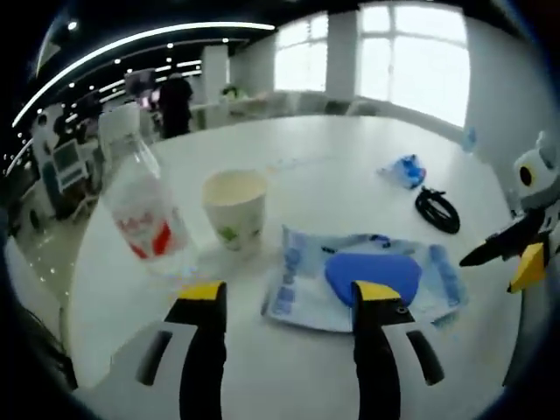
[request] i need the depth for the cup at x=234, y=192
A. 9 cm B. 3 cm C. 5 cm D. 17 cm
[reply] D. 17 cm
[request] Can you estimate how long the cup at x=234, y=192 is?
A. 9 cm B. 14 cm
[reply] A. 9 cm
